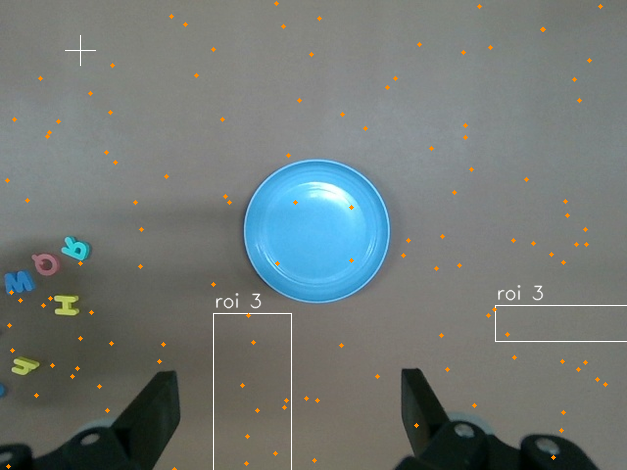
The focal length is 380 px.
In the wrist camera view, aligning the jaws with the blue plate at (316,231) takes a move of 0.016m to the right and 0.024m up.
